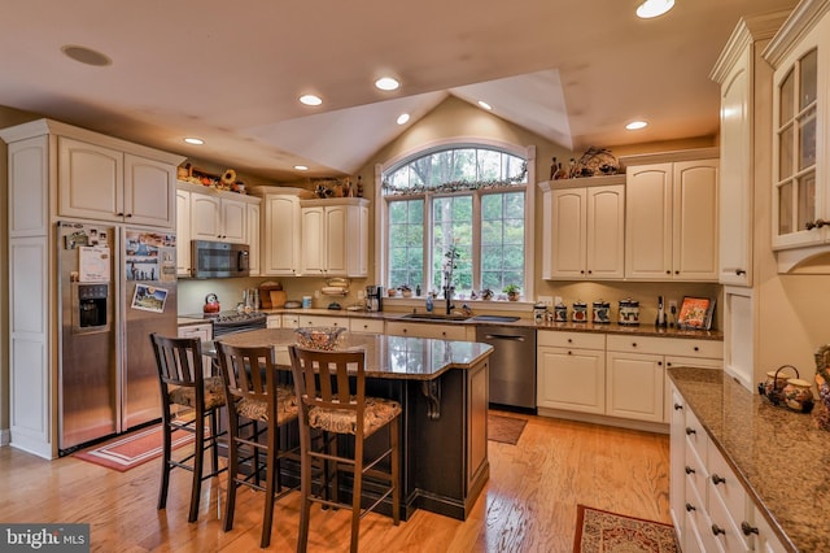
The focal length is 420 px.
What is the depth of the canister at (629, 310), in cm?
405.5
